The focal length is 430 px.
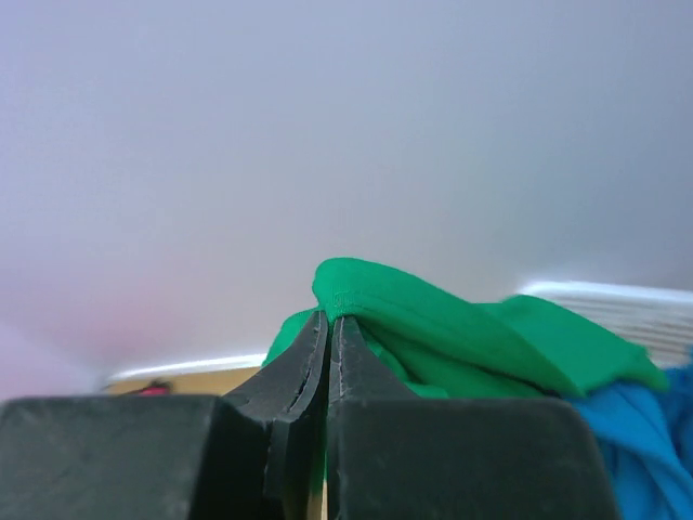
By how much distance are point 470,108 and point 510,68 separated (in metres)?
0.045

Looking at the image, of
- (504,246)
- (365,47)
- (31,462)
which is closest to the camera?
(31,462)

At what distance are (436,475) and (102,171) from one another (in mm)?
554

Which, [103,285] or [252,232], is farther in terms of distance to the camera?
[103,285]

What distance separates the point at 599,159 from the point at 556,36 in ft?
0.447

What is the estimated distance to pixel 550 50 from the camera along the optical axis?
0.324 m

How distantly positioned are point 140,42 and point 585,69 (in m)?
0.363

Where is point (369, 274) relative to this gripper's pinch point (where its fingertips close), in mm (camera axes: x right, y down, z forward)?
(13, -15, 5)

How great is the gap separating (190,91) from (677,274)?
58.3cm

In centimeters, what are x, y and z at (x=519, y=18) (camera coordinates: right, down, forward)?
(12.4, -17.8, 30.8)

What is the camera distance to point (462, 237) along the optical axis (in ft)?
1.665

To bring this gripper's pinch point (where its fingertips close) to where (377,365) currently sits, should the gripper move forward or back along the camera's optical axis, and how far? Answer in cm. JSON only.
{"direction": "back", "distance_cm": 5.7}

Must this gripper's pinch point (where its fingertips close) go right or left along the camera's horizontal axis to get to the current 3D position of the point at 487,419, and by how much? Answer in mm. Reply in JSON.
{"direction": "right", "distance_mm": 16}

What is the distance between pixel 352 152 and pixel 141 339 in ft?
2.170

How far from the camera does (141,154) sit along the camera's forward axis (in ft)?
1.506

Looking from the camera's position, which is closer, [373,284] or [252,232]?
[373,284]

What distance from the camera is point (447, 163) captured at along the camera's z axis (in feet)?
1.388

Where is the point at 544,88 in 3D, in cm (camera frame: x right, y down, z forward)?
(16.1, -14.4, 34.8)

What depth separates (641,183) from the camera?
0.414 meters

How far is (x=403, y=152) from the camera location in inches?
16.47

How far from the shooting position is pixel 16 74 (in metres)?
0.395

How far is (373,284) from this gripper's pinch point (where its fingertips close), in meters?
0.018

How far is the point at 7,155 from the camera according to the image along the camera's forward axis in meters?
0.483

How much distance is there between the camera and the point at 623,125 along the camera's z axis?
1.203ft

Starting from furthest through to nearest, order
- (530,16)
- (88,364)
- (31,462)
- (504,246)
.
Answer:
(88,364)
(504,246)
(530,16)
(31,462)

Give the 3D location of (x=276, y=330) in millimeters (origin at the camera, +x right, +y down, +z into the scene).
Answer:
(-127, 120, 756)
